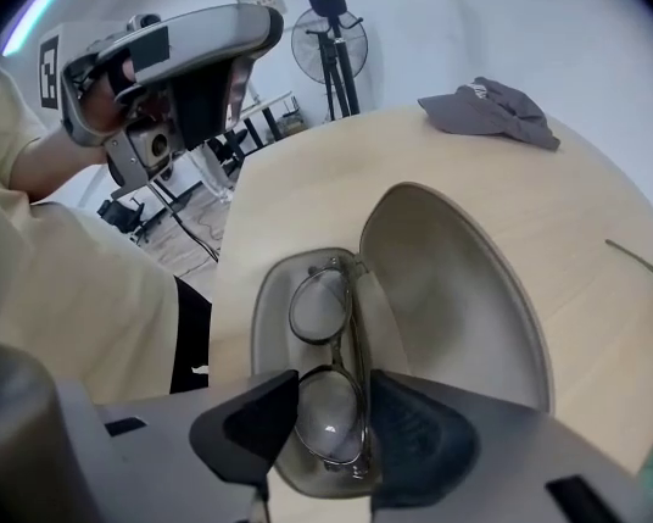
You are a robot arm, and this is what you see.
* **point (476, 160) distance from lens:** 22 centimetres.
* **camera range to point (384, 307):** 14 centimetres.
* **estimated depth of point (257, 137):** 221 centimetres.
* **camera-nearest of point (345, 126) and point (328, 187):** Point (328, 187).
